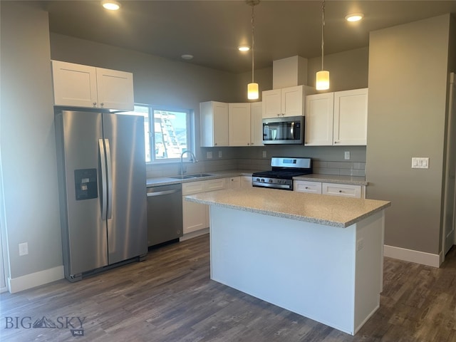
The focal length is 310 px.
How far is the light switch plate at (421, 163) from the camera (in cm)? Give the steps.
Endpoints: (411, 162), (428, 163)
Real span: about 19.6 cm
Span in pixels = sqrt((428 - 411)^2 + (163 - 162)^2) = 17 px
Depth = focal length * real span / span in pixels = 310 * 19.6 / 17 = 357.4 cm
